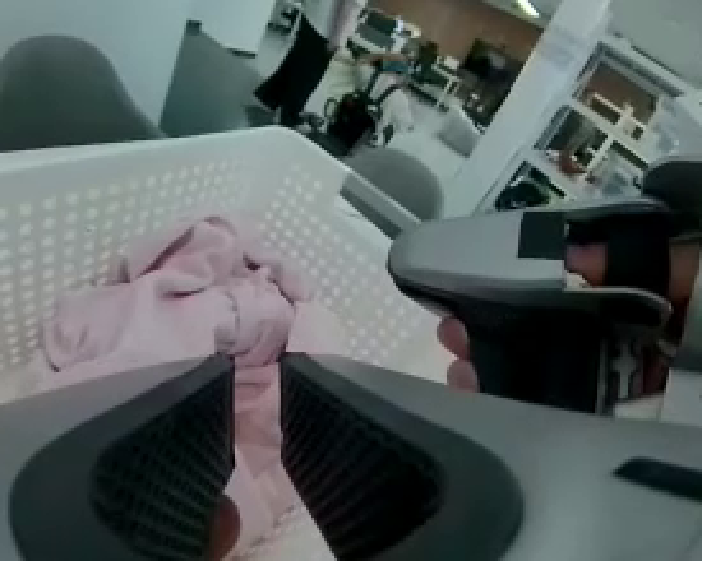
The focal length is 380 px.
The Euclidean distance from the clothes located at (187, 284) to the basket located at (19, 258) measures 0.120 metres.
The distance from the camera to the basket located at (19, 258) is 0.198 metres.
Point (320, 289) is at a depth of 0.412 metres.
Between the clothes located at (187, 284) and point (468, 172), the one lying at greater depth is point (468, 172).
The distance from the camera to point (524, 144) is 2.390 metres.
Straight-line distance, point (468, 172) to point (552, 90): 0.770 metres.
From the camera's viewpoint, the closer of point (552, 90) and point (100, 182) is point (100, 182).
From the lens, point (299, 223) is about 0.396 metres away.
